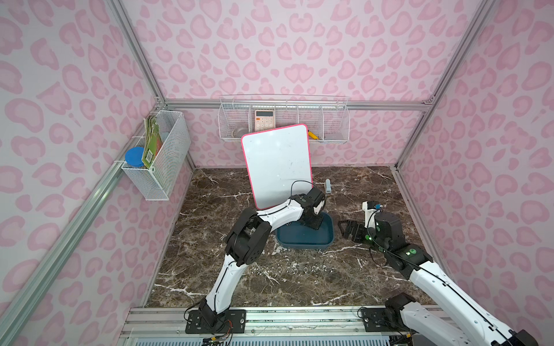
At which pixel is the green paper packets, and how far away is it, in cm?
(156, 145), 74.7 cm
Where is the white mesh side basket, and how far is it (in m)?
(157, 182), 0.742 m
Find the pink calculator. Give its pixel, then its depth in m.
(264, 119), 0.961 m
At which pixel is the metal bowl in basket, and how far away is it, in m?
(237, 133), 0.947 m
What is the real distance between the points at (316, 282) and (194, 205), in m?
0.677
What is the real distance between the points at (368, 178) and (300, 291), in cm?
69.5
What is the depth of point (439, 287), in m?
0.484
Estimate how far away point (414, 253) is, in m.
0.557
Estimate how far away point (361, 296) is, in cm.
80.3
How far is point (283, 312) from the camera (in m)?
0.778
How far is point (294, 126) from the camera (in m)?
0.885
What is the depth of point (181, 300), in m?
0.802
